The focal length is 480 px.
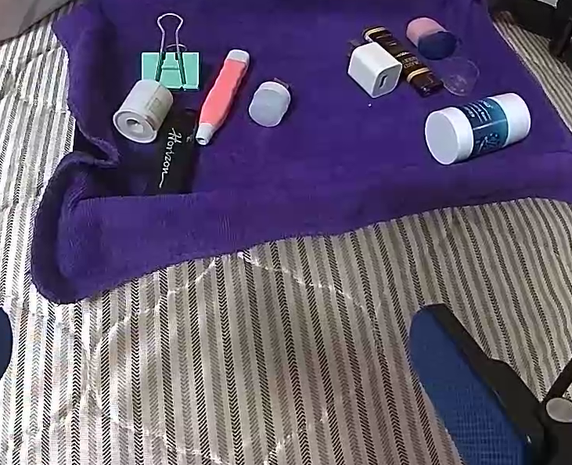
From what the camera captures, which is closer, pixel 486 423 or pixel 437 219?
pixel 486 423

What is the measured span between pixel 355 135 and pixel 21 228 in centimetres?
22.3

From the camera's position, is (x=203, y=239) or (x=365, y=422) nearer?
(x=365, y=422)

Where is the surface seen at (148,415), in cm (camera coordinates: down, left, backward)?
(9.2, 6.4, -21.8)

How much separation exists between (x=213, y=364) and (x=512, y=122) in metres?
0.245

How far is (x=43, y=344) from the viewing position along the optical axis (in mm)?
227

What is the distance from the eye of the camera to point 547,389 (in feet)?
0.797

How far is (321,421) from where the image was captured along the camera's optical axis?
22.7 cm

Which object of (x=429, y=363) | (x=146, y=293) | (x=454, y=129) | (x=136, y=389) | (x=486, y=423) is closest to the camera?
(x=486, y=423)

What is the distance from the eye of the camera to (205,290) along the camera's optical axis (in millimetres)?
256

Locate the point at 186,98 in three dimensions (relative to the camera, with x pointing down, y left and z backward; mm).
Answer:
(-92, 68, -316)

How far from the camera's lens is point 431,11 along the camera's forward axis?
385mm

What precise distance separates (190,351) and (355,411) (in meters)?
0.090

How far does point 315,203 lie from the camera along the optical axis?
25.5cm

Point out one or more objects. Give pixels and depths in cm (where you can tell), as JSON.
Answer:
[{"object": "pink pen-like stick", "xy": [222, 95], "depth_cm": 30.6}, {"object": "clear cap", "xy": [460, 74]}, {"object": "green binder clip", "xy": [171, 66], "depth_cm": 31.2}, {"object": "purple towel", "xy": [296, 190], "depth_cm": 25.0}, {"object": "beige roll", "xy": [143, 112], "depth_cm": 27.3}, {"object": "grey cap", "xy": [269, 103], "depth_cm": 29.9}]

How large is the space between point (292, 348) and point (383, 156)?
14.1 centimetres

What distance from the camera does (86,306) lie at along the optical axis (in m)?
0.241

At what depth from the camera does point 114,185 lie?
0.262 meters
